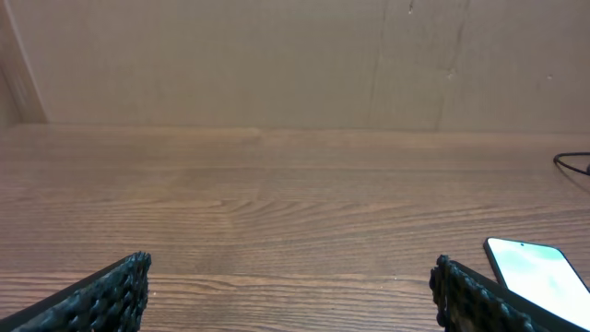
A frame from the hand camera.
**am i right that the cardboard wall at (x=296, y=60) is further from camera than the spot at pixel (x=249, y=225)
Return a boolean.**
true

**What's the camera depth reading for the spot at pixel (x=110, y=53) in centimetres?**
55.1 centimetres

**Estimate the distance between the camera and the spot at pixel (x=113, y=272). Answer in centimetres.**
7.9 centimetres

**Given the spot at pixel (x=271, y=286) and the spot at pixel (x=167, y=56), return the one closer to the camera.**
the spot at pixel (x=271, y=286)

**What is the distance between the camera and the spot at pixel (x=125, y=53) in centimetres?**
55.2 centimetres

